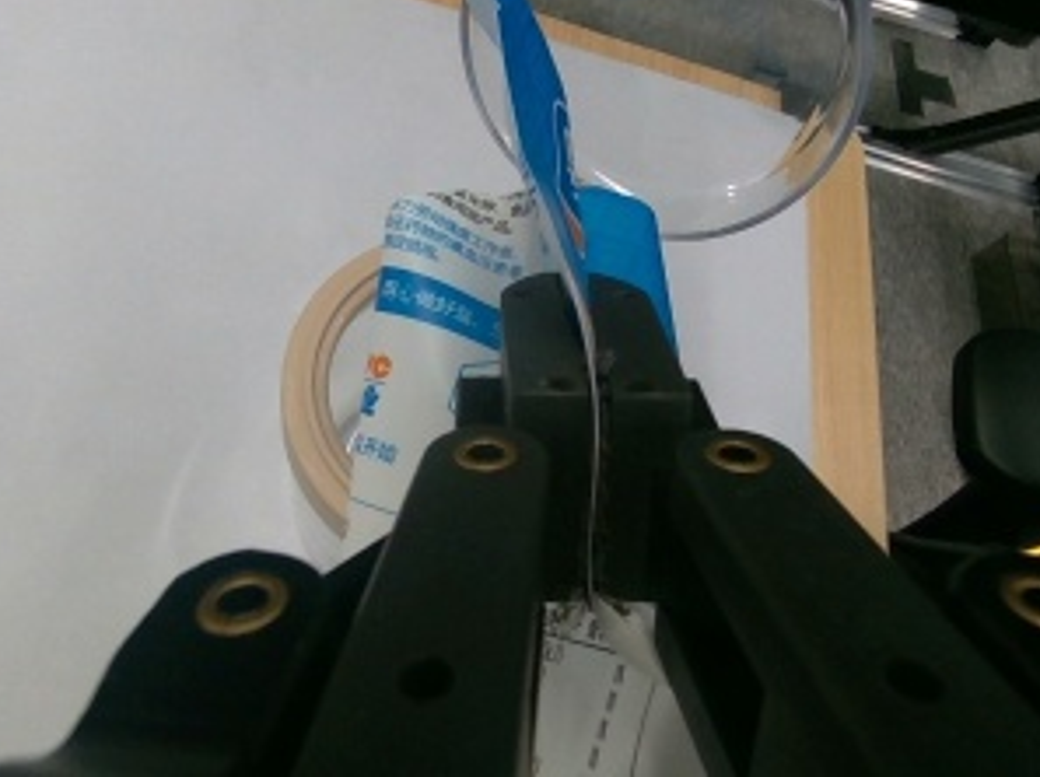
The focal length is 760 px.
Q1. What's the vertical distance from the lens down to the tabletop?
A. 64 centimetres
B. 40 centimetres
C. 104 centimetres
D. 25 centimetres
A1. D

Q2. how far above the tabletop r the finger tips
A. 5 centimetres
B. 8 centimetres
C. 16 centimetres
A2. C

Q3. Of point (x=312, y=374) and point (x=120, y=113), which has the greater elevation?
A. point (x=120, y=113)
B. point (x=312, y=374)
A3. B

